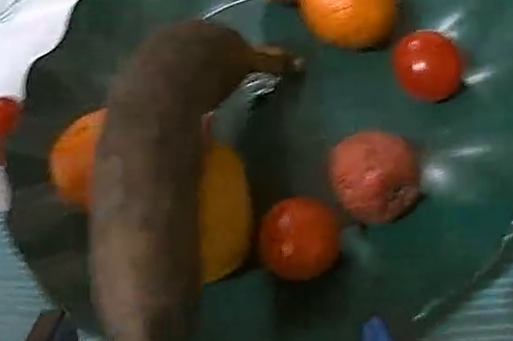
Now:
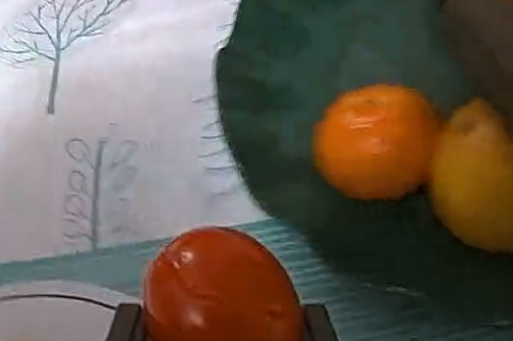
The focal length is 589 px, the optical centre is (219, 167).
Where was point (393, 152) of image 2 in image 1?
[85, 178]
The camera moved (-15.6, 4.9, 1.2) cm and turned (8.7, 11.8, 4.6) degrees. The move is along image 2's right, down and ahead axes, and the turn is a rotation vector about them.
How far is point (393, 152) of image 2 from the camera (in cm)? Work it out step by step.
Match in image 1: (85, 178)
Lens distortion: small
With the camera's turn undone = (85, 178) rotated by (-8.7, -11.8, -4.6) degrees = (-49, 290)
Parallax in x = -49 - 393 = -442 px
Pixels from centre = -49 - 219 = -268 px
Depth = (focal length × move right - pixels from centre × move ahead) / parallax = (589 × (-15.6) - (-268) × 1.2) / (-442) = (-9188.4 - (-321.6)) / (-442) = -8866.8 / (-442) = 20.1 cm
